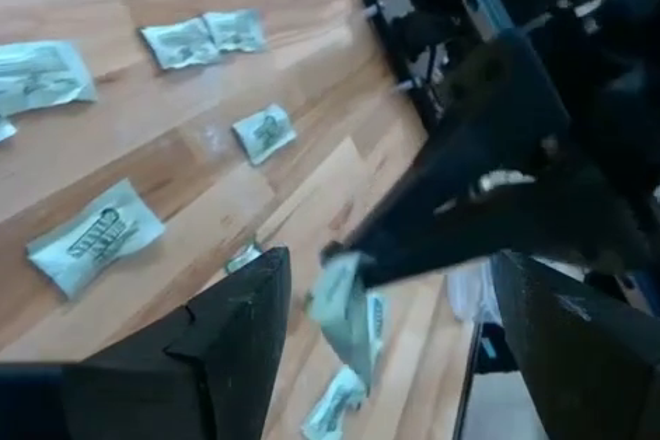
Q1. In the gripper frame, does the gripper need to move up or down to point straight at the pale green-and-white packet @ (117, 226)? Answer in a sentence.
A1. In gripper coordinates, pointing straight at the pale green-and-white packet @ (117, 226) requires the gripper to move down.

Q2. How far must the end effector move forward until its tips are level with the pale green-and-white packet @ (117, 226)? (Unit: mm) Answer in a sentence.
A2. The along-axis distance from the fingertips to the pale green-and-white packet @ (117, 226) works out to 116 mm.

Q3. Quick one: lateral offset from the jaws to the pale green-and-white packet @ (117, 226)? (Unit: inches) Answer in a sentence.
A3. For the fingers to line up with the pale green-and-white packet @ (117, 226), the hand should shift 5.3 in left.

